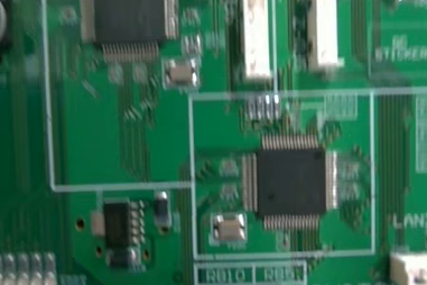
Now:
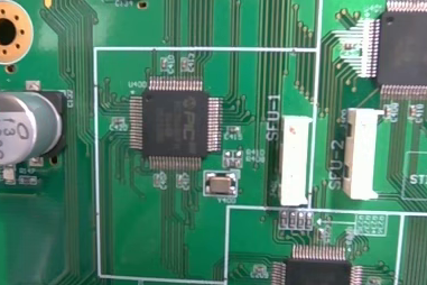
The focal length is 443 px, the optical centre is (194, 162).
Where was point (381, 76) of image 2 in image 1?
out of view
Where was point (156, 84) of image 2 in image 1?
out of view
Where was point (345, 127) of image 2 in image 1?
[305, 5]
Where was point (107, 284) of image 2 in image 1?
[61, 198]
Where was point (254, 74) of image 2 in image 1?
out of view
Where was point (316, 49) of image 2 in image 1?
out of view
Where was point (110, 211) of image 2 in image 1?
[62, 113]
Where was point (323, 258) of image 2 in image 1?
[294, 147]
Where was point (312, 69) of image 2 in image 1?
out of view
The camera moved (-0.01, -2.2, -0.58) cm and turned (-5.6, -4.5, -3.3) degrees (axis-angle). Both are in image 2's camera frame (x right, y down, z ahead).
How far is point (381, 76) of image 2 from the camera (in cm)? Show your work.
In image 1: out of view, so can't triangulate
Estimated depth ≈ 6.2 cm
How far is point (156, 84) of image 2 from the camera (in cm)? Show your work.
In image 1: out of view, so can't triangulate
Estimated depth ≈ 6.6 cm
